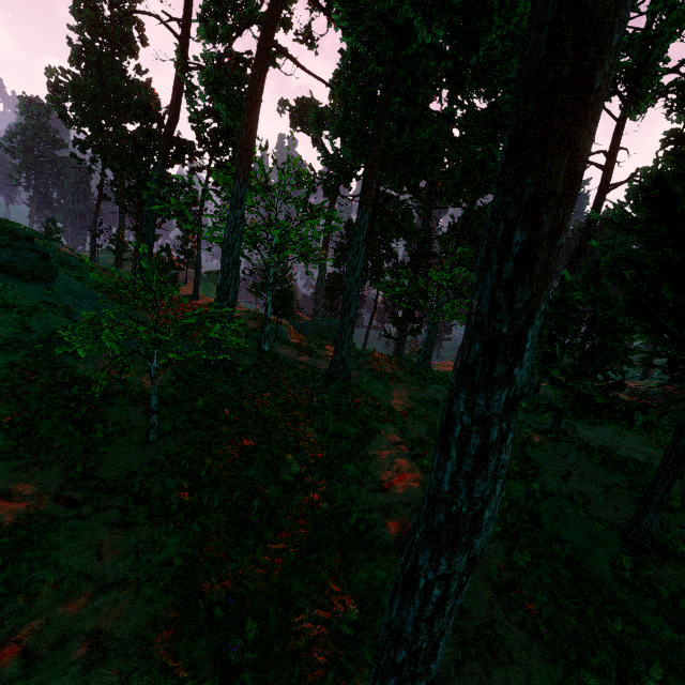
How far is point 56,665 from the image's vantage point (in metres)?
4.61

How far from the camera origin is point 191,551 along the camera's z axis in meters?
6.67

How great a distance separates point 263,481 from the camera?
9.30 metres

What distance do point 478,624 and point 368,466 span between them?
5214 mm

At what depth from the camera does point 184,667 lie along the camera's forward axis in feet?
15.8

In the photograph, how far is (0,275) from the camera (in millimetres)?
14180

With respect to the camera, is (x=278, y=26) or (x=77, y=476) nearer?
(x=77, y=476)

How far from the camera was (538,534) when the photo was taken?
862 centimetres

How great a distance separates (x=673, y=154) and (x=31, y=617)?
13630 millimetres

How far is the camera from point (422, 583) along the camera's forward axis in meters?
2.87

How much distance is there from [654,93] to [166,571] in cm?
2266

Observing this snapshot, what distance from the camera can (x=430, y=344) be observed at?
38.1 m

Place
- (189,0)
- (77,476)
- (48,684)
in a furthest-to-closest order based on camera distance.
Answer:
(189,0) > (77,476) > (48,684)

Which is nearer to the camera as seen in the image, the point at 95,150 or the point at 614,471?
the point at 614,471

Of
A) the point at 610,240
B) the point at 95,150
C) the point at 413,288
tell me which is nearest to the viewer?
the point at 610,240

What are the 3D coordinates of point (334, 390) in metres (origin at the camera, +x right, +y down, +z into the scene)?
(-0.40, 2.39, 17.19)

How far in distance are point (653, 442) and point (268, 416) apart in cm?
1886

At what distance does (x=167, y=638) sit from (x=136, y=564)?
162cm

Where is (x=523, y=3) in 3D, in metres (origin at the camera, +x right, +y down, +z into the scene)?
(6.92, -12.93, 13.07)

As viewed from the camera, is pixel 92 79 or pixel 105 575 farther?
pixel 92 79

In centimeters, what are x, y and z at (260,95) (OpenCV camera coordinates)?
(-372, -1120, 1555)

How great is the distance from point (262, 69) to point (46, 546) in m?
18.4

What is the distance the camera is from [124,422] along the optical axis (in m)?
10.8
